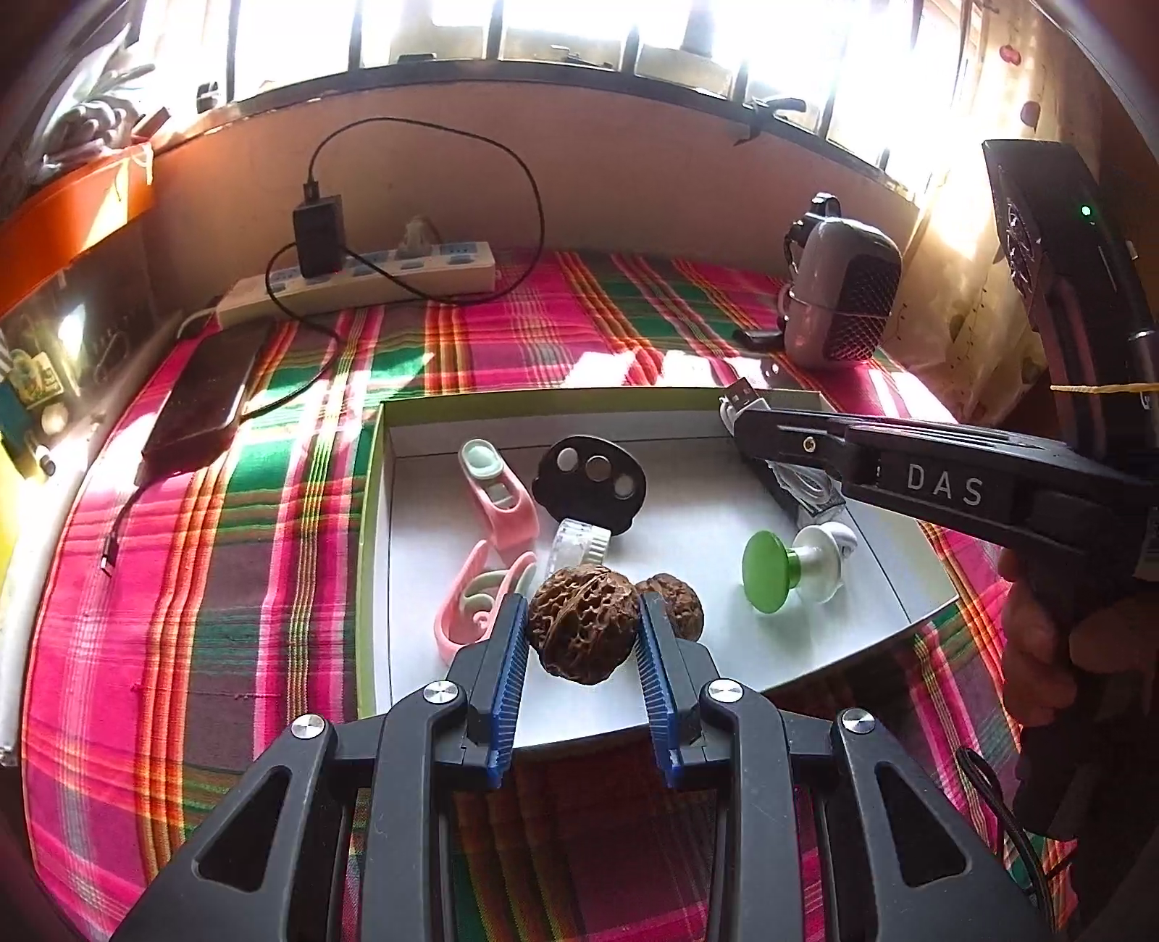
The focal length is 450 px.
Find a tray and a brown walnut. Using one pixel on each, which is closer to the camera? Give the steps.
Tray: at (706, 501), depth ~ 21.3 cm
Brown walnut: at (585, 609), depth ~ 10.9 cm
Compare the depths: 10.9 < 21.3
Closer to the camera: brown walnut
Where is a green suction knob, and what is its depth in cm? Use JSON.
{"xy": [770, 567], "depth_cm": 16.3}
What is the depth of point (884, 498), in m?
0.086
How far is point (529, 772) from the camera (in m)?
0.125
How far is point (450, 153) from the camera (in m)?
0.336
